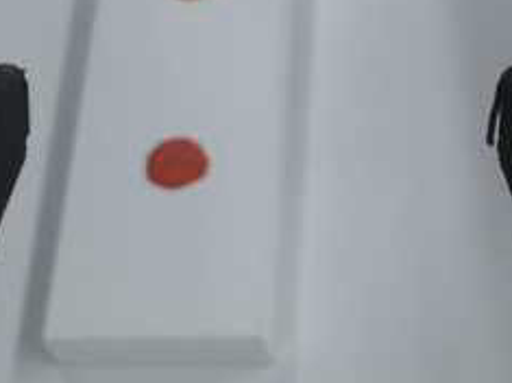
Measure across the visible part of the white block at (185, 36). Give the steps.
Actual size ~ 6.1 cm
Opposite edges: (93, 23), (302, 53)
Size in the image = sqrt((302 - 93)**2 + (53 - 23)**2) = 211 px
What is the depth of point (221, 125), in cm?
37.3
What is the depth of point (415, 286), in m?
0.359
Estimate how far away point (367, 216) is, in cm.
37.3
